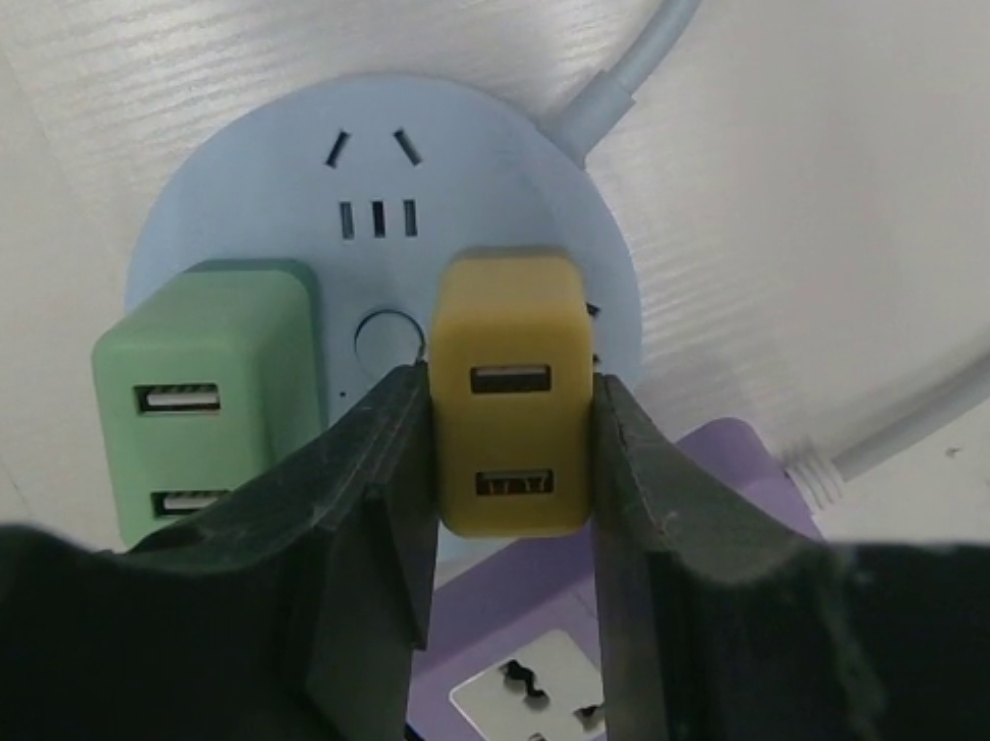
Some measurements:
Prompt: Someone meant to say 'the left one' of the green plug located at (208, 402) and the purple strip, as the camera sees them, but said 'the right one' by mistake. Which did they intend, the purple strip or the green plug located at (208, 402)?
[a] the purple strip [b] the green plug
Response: b

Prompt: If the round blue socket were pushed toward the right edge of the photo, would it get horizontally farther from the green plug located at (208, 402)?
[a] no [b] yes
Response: b

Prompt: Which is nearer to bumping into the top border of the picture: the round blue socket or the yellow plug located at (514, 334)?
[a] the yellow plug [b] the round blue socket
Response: b

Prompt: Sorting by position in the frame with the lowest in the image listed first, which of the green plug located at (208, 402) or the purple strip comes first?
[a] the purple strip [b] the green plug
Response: a

